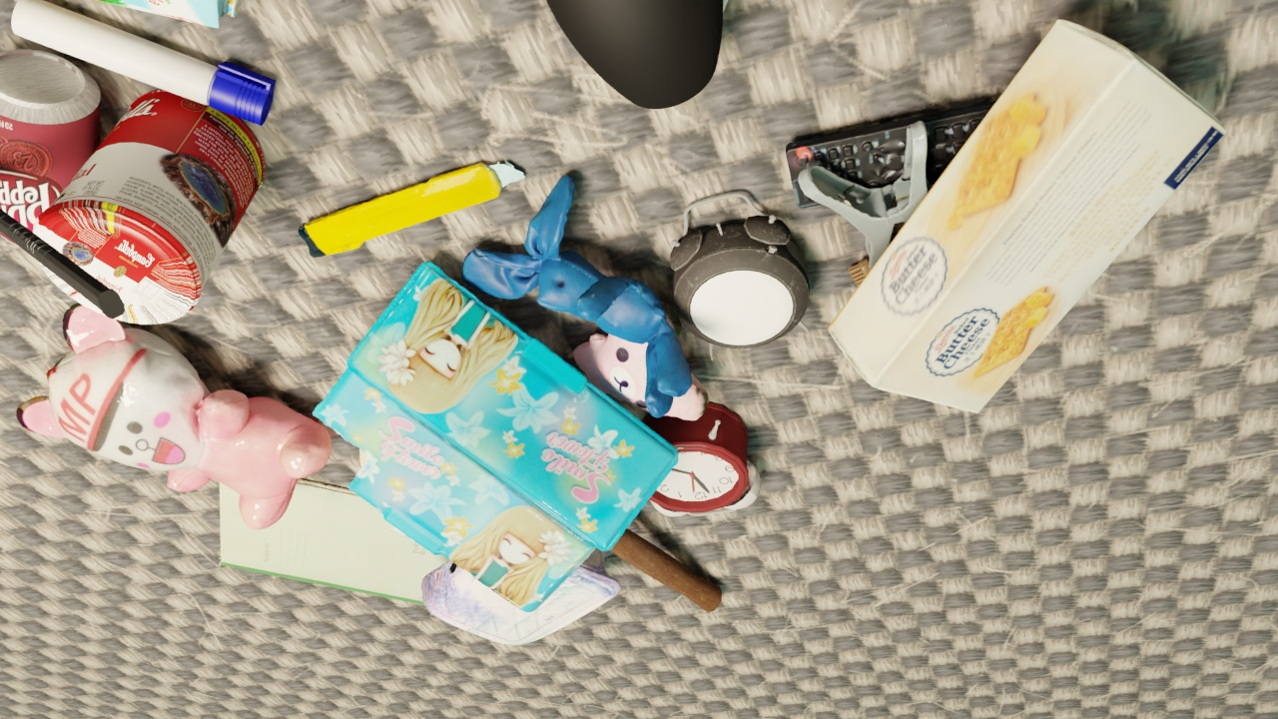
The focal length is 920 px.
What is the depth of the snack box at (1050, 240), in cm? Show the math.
Edge pixels: (1150, 65), (902, 395)
Actual size ≈ 23.1 cm
Size in the image = √((1150 - 902)² + (395 - 65)²) = 413 px
Depth = focal length · actual size / size in the image = 920 · 23.1 / 413 = 51.5 cm
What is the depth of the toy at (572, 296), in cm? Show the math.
Edge pixels: (529, 223), (688, 418)
Actual size ≈ 16.3 cm
Size in the image = √((688 - 529)² + (418 - 223)²) = 252 px
Depth = focal length · actual size / size in the image = 920 · 16.3 / 252 = 59.5 cm
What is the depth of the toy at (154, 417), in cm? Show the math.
Edge pixels: (55, 365), (311, 475)
Actual size ≈ 21.8 cm
Size in the image = √((311 - 55)² + (475 - 365)²) = 279 px
Depth = focal length · actual size / size in the image = 920 · 21.8 / 279 = 71.9 cm
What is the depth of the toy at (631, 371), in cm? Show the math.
Edge pixels: (576, 348), (704, 411)
Actual size ≈ 10.4 cm
Size in the image = √((704 - 576)² + (411 - 348)²) = 143 px
Depth = focal length · actual size / size in the image = 920 · 10.4 / 143 = 66.9 cm
